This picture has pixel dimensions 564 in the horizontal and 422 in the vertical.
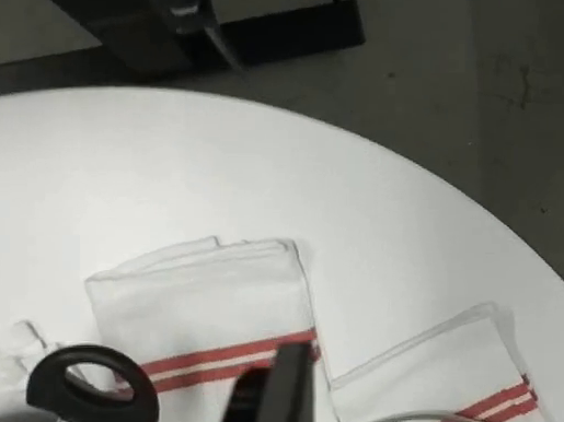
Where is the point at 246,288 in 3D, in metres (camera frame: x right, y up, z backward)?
(-0.026, -0.059, -0.611)

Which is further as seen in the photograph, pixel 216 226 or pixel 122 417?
pixel 216 226

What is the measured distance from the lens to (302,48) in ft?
4.259

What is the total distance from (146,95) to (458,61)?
852 mm

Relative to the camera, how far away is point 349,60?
1353 millimetres

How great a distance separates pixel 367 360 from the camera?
1.999 ft

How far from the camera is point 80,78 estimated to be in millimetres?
1278

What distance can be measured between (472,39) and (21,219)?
942 mm

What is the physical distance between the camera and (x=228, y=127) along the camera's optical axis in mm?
613

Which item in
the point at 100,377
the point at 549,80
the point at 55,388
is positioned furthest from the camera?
the point at 549,80

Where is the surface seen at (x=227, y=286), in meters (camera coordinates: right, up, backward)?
(-0.040, -0.058, -0.611)

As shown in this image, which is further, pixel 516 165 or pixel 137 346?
pixel 516 165

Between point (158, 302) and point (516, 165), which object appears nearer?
point (158, 302)

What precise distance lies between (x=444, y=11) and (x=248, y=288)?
0.888 metres

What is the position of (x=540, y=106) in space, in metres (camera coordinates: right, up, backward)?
(0.442, 0.179, -1.351)

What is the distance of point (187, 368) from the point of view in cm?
61.1

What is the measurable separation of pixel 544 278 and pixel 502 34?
839 millimetres

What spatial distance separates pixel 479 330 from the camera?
60.7 centimetres

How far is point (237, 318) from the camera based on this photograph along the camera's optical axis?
611mm

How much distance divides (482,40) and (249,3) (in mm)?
390

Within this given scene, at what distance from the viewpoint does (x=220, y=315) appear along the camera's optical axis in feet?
2.006

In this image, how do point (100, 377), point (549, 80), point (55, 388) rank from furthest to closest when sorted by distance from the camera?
point (549, 80) → point (100, 377) → point (55, 388)

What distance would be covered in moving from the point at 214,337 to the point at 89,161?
0.158 m
